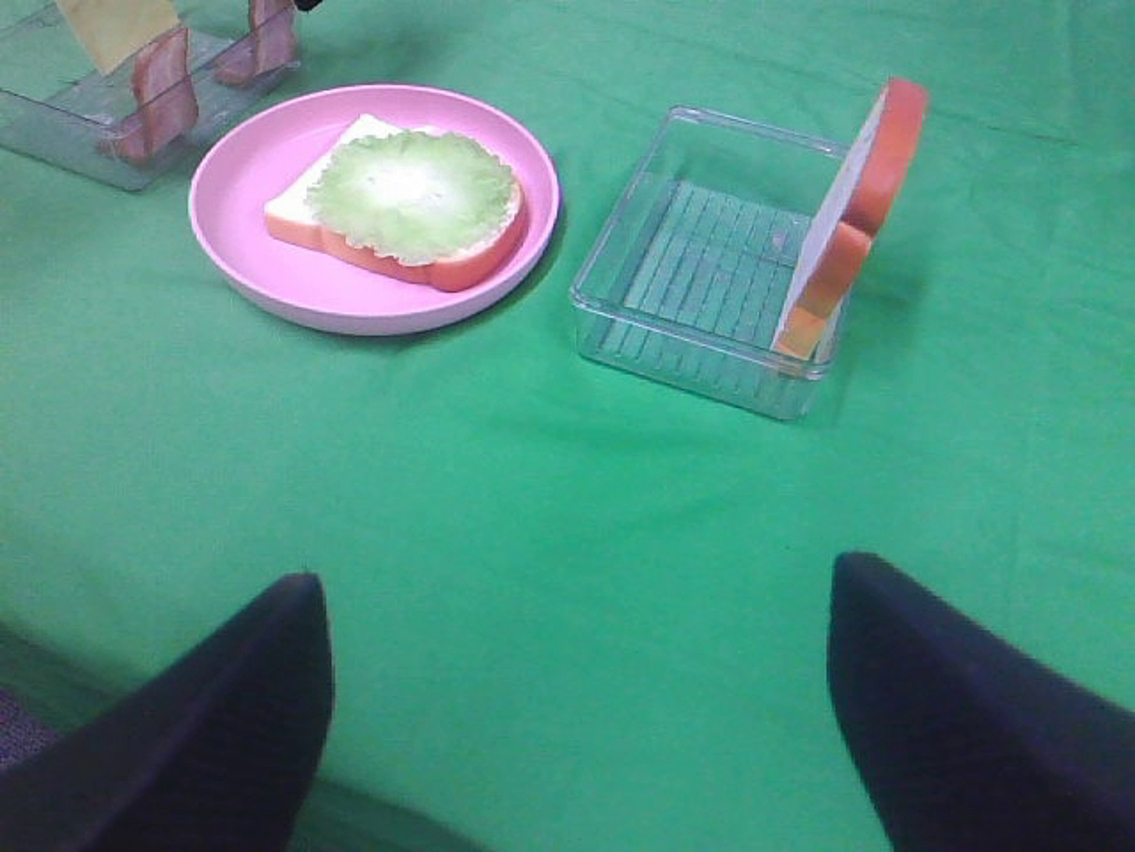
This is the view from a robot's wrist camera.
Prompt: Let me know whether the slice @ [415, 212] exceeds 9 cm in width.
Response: yes

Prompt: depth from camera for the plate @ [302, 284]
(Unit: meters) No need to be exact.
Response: 0.49

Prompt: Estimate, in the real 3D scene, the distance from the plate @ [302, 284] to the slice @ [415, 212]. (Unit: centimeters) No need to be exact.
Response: 7

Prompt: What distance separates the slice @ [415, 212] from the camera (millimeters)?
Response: 494

